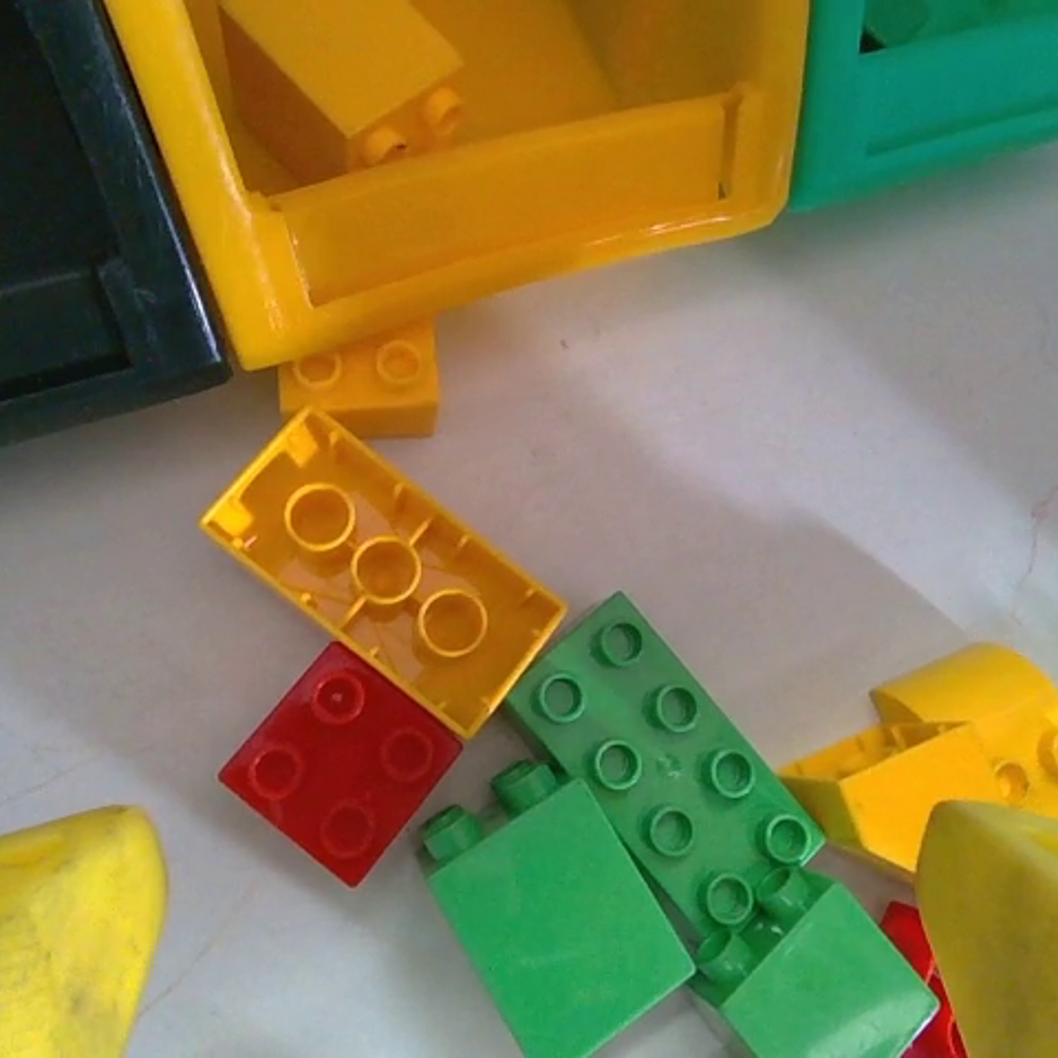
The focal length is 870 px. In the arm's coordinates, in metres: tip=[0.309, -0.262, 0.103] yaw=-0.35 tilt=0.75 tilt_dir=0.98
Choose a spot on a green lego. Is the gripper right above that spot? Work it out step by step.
Green lego: at (565, 935)
Where the gripper would land: (467, 820)
Offset right in the picture ≈ 0.015 m
Offset up in the picture ≈ -0.019 m
Picture right, in the arm's axes = (cos(yaw), sin(yaw)) = (cos(-0.35), sin(-0.35)) = (0.939, -0.343)
Picture up, in the arm's axes = (-sin(yaw), cos(yaw)) = (0.343, 0.939)
Move = offset right × picture right + offset up × picture up = 0.015 × (0.939, -0.343) + (-0.019) × (0.343, 0.939) = (0.008, -0.023) m
Goal = tip + move = (0.309, -0.262) + (0.008, -0.023) = (0.317, -0.285) m
Distance to move = √(0.008² + (-0.023)²) = 0.024 m
Lined up (within 0.02 m)? 0.024 ≥ 0.02, so no
